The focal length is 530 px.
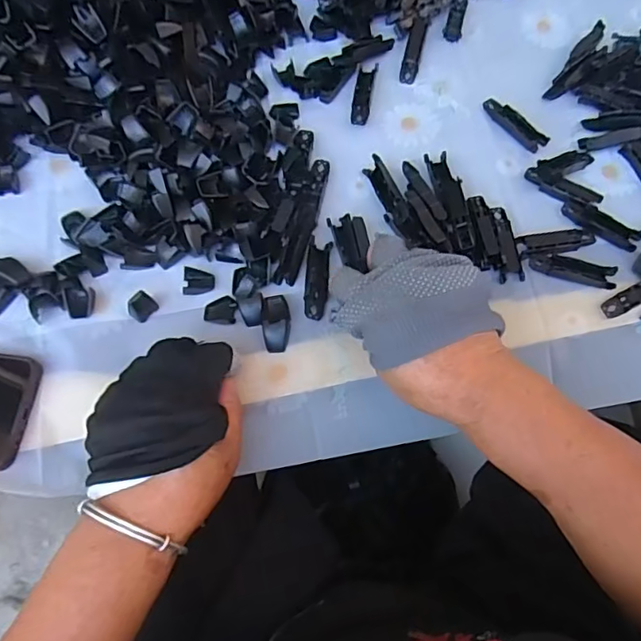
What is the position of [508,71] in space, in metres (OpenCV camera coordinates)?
(0.172, -0.223, 0.485)

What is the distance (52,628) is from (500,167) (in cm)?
43.4

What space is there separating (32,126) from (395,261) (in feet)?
1.068

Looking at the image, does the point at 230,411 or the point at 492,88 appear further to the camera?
the point at 492,88

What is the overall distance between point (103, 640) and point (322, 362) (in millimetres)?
207

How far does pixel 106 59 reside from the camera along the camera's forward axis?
1.509 ft

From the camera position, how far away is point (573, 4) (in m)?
0.514

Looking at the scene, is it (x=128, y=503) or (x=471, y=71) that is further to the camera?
(x=471, y=71)

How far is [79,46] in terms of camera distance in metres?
0.463

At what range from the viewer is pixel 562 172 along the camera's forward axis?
17.00 inches

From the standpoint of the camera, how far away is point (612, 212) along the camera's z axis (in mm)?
411

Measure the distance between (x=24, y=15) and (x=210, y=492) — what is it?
1.256 ft

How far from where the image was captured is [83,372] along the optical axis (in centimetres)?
38.8

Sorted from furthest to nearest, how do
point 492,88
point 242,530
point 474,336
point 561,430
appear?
1. point 492,88
2. point 242,530
3. point 474,336
4. point 561,430

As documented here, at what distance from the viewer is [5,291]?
41.8 cm

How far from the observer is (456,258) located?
1.132ft

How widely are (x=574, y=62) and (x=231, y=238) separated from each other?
0.342 metres

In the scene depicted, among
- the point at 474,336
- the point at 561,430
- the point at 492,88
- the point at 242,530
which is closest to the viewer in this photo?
the point at 561,430

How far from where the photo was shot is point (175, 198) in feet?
1.385

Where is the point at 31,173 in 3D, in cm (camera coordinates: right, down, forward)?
(-22.6, -11.4, 46.8)

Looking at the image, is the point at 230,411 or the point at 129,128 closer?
the point at 230,411

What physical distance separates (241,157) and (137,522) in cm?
28.3

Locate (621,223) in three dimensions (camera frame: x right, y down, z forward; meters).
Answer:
(0.238, -0.076, 0.403)
